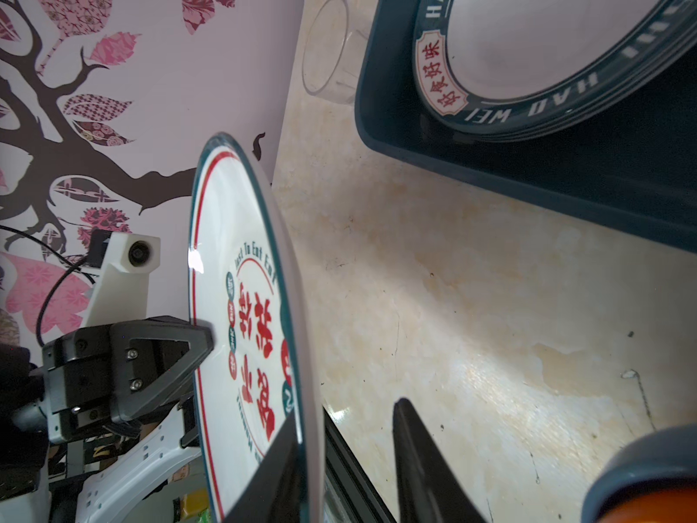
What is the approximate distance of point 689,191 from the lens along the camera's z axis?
5.67 inches

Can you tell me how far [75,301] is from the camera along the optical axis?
545mm

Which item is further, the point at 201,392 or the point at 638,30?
the point at 201,392

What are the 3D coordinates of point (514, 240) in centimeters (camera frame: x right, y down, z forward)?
(12.4, -1.5, 21.6)

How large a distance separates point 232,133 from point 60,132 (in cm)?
26.3

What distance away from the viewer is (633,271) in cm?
16.5

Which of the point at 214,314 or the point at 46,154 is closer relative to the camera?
the point at 214,314

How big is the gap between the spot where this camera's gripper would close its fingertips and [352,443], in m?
0.307

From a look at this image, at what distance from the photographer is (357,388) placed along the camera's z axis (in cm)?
35.8

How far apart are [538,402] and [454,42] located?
26.1 cm

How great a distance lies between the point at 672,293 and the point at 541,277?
2.43 inches

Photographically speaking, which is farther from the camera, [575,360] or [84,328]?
[84,328]

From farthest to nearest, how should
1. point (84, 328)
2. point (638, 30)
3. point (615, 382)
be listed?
1. point (84, 328)
2. point (615, 382)
3. point (638, 30)

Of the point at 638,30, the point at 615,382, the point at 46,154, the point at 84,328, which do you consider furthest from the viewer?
the point at 46,154

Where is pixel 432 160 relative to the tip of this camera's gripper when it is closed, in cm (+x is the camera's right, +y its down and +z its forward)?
(5.5, -10.8, 9.2)

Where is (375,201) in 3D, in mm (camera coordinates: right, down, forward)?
(32, -67, 342)

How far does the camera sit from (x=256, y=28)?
548mm

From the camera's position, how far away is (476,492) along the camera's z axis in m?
0.236

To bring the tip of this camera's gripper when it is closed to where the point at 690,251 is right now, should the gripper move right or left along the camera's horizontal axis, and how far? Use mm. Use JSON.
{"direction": "right", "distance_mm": 120}

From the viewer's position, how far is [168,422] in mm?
406

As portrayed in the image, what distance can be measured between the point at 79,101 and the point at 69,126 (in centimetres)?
3.9

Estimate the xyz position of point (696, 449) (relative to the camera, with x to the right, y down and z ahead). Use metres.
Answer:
(0.101, 0.051, 0.086)

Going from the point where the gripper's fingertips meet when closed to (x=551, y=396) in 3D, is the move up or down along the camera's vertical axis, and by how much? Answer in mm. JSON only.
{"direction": "down", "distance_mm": 37}

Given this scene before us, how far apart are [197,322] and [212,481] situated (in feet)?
0.343

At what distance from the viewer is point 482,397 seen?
9.21 inches

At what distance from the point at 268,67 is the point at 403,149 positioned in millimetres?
517

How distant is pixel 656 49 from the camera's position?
0.420 ft
